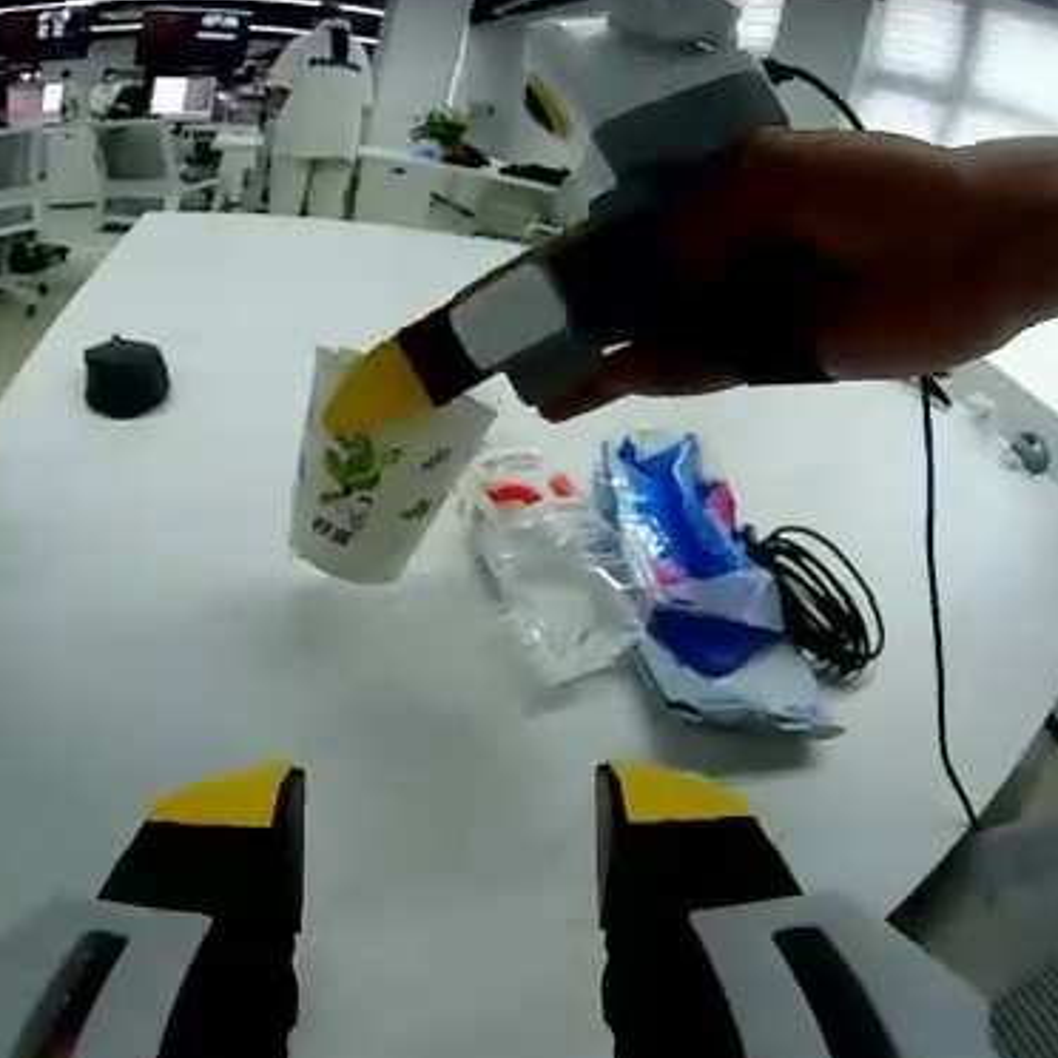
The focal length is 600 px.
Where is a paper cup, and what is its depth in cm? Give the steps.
Position in the image: (368, 496)
Edges: (301, 448), (442, 502)
Span in pixels = √((442 − 301)² + (502 − 448)²) = 151 px
Actual span ≈ 5.8 cm
Depth = focal length × actual span ÷ span in pixels = 600 × 5.8 ÷ 151 = 23.0 cm
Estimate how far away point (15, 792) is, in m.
0.159
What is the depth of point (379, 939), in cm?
15.8
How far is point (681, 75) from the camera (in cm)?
12.6
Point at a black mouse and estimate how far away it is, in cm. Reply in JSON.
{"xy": [129, 379], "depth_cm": 35.9}
